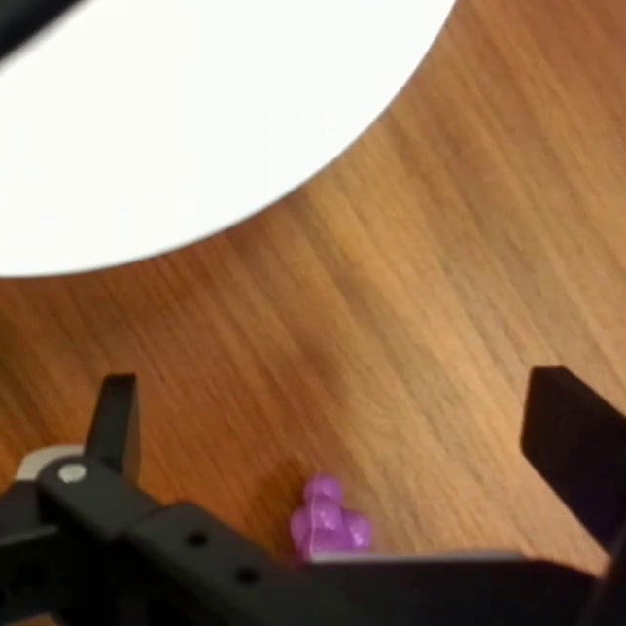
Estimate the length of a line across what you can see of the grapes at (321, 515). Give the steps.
Real size ≈ 1.9 cm
Opposite edges: (290, 519), (357, 512)
Size in the image = √((357 - 290)² + (519 - 512)²) = 67 px
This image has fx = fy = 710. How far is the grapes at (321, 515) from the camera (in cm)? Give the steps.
Depth = focal length × real size / size in the image = 710 × 1.9 / 67 = 20.1 cm
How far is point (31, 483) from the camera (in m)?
0.12
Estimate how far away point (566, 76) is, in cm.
23.2
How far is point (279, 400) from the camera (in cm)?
21.9
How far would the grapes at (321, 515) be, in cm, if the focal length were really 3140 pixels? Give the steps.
Depth = focal length × real size / size in the image = 3140 × 1.9 / 67 = 89.0 cm
